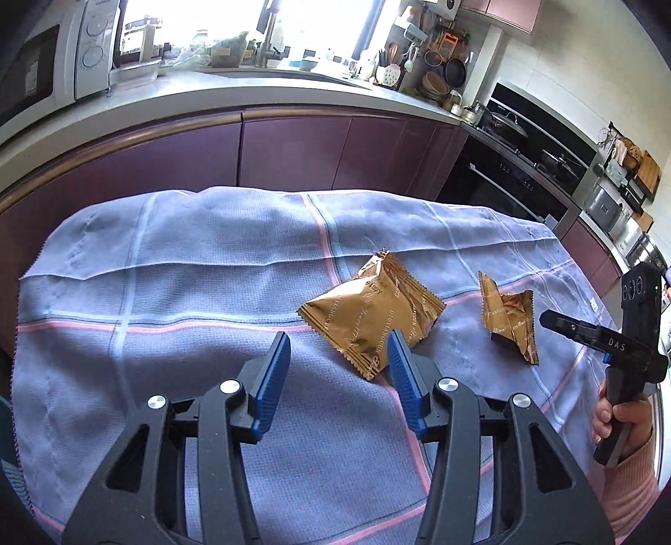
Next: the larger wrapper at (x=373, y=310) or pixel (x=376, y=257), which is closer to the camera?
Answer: larger wrapper at (x=373, y=310)
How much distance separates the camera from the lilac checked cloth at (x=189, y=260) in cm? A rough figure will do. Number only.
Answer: 17
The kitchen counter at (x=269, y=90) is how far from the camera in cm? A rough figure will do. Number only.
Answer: 40
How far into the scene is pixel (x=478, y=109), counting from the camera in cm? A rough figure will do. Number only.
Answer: 138
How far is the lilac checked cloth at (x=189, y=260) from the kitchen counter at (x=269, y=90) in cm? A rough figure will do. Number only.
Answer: 41
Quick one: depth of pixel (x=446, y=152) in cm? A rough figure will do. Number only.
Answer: 136
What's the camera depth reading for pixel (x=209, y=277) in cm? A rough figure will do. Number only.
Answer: 17
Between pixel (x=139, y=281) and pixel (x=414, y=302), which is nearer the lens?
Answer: pixel (x=139, y=281)
